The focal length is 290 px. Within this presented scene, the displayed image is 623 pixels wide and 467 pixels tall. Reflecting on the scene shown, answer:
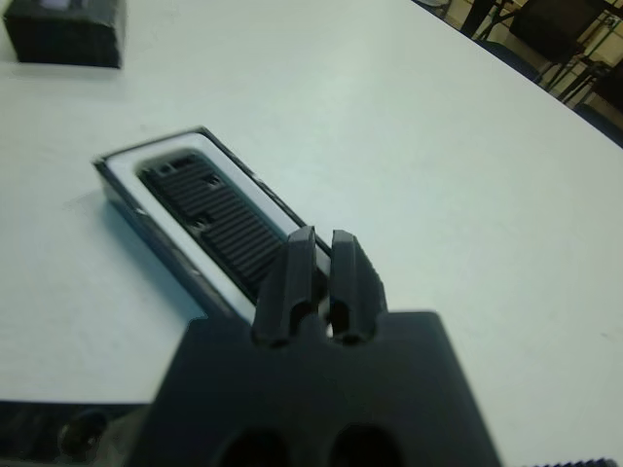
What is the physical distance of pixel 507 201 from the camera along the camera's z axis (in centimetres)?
20.0

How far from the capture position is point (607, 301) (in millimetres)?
175

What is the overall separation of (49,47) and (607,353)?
0.342 meters

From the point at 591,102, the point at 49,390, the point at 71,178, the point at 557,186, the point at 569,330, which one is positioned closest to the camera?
the point at 49,390

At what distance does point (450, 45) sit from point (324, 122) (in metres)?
0.273

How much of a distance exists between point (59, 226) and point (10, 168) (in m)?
0.037

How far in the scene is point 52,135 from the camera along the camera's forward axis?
0.125m

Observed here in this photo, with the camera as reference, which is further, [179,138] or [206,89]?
[206,89]

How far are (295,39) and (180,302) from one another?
0.778 ft

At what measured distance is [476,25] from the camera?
1.876 meters

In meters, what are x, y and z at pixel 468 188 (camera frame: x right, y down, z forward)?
(0.100, -0.042, 0.195)

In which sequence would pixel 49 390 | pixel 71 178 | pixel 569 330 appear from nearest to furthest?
pixel 49 390
pixel 71 178
pixel 569 330

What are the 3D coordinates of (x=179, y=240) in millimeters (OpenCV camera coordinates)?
(-47, -3, 95)

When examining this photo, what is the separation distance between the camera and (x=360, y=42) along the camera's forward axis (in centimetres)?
27.2

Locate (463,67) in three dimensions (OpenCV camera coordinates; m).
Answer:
(0.158, -0.202, 0.318)

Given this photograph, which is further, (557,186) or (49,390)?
(557,186)

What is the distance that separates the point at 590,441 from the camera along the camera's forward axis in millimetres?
121

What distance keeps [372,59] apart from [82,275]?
0.272 metres

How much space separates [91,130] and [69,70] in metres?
0.051

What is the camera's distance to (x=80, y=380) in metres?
0.084

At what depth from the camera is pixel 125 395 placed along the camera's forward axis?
0.278 feet

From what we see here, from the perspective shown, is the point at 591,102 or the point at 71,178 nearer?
the point at 71,178

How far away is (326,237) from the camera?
13.8 centimetres
